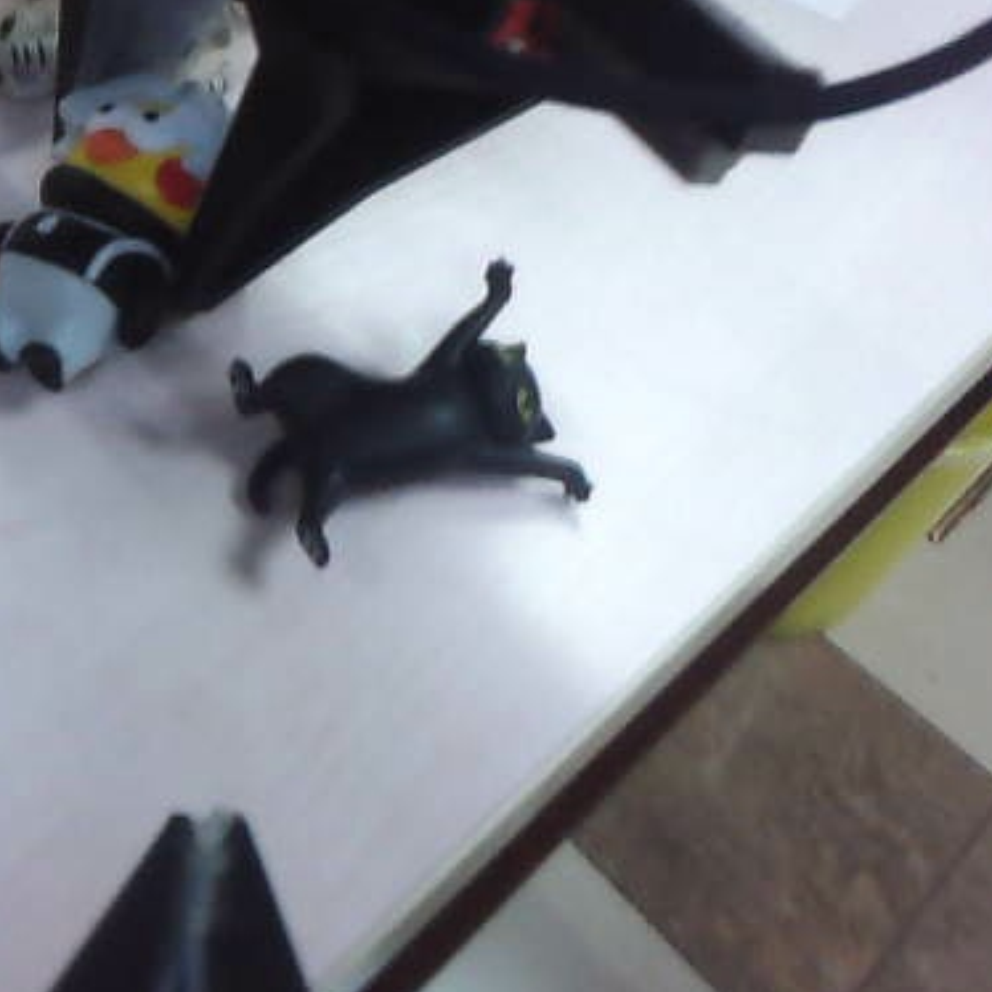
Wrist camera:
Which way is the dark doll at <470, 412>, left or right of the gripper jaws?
right
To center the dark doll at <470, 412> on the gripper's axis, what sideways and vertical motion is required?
3.1 centimeters to the right, 2.2 centimeters down
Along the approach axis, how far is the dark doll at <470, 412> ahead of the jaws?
10.5 centimeters
